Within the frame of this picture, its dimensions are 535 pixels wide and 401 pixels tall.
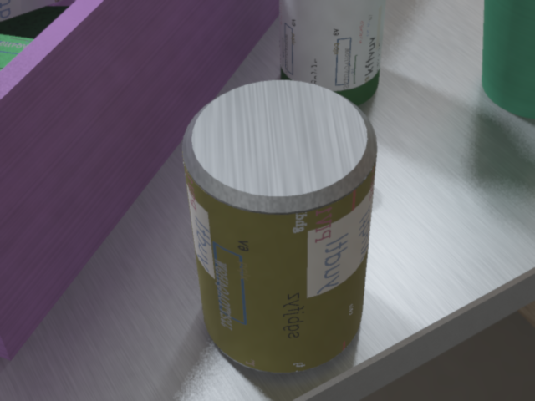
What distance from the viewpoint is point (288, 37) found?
1.584 ft

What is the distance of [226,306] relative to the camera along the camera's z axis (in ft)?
1.161

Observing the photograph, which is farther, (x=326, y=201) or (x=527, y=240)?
(x=527, y=240)

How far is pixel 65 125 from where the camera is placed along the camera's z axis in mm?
375

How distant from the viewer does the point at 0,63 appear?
1.343ft

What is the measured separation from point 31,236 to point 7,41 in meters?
0.108

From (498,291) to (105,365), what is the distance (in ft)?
0.611

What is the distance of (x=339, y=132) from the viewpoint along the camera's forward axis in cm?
32.5

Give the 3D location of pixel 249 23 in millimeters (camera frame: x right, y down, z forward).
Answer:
(-11, -109, 532)

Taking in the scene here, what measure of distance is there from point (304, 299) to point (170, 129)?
16.8 centimetres

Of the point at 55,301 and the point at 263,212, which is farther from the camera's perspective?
the point at 55,301

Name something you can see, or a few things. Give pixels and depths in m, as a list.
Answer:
- can [281,221]: 0.306 m

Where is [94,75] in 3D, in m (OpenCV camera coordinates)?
(-0.077, -0.056, 0.385)

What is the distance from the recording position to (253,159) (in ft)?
1.036

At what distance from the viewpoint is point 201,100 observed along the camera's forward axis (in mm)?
499

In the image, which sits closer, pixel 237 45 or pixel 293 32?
pixel 293 32

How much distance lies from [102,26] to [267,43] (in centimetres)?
18.9

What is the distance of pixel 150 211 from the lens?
0.451 meters
